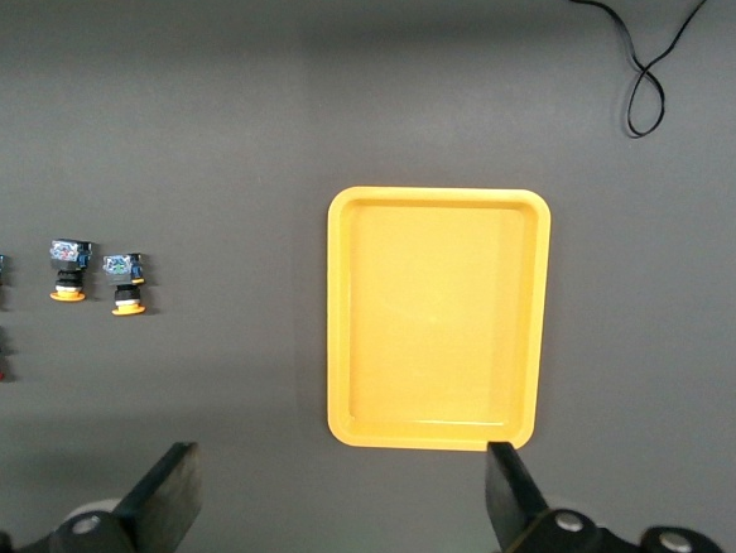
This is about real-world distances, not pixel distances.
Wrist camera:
[request] Tell me how far it is between point (397,354) and point (720,389).
[reply] approximately 42.2 centimetres
[request] What's the range from the camera to point (720,215)?
[reply] approximately 59.3 centimetres
[request] I'd like to know which is nearer the camera: point (465,188) or point (293,544).
[reply] point (465,188)
[request] Checking: how far is point (720,389) from my camera right now?
[reply] approximately 62.7 centimetres
